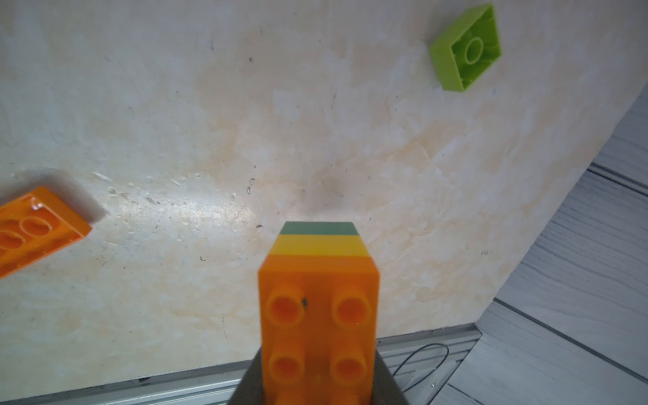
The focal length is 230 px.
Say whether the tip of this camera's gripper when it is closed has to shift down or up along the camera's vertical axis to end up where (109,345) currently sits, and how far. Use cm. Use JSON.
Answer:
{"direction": "down", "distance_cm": 5.3}

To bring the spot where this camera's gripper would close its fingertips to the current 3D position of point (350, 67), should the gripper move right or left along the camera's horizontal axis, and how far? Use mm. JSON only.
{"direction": "right", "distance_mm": 20}

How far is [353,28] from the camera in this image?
14.0cm

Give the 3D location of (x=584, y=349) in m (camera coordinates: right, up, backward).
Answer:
(0.391, -0.183, -0.333)

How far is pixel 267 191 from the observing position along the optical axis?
0.17 meters

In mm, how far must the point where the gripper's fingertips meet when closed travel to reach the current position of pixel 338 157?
124

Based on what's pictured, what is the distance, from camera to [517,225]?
11.69 inches

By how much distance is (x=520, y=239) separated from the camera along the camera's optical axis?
316mm

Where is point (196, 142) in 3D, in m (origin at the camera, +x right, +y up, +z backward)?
(-0.078, 0.043, -0.144)

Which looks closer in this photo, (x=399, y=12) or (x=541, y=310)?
(x=399, y=12)

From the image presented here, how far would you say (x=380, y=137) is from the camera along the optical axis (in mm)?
180

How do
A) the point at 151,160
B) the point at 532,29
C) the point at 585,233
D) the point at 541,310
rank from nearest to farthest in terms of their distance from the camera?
the point at 151,160
the point at 532,29
the point at 585,233
the point at 541,310

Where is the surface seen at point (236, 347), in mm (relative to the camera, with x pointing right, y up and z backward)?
(-89, -132, -244)

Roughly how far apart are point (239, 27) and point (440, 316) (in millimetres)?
404

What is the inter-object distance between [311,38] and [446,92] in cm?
11.3

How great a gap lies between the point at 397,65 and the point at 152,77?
152 millimetres

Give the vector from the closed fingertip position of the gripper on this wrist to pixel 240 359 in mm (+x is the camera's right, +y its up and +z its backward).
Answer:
(-89, -100, -160)

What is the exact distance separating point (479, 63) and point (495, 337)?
1.471 ft

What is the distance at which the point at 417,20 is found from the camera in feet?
0.49

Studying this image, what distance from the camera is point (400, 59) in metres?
0.16

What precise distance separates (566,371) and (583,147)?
0.32m

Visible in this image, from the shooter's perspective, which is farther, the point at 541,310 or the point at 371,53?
the point at 541,310

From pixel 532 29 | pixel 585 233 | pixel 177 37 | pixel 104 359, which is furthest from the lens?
pixel 585 233

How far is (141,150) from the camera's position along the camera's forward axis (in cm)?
13.7

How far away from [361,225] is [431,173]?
79 mm

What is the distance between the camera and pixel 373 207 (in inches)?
8.27

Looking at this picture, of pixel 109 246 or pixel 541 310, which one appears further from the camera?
pixel 541 310
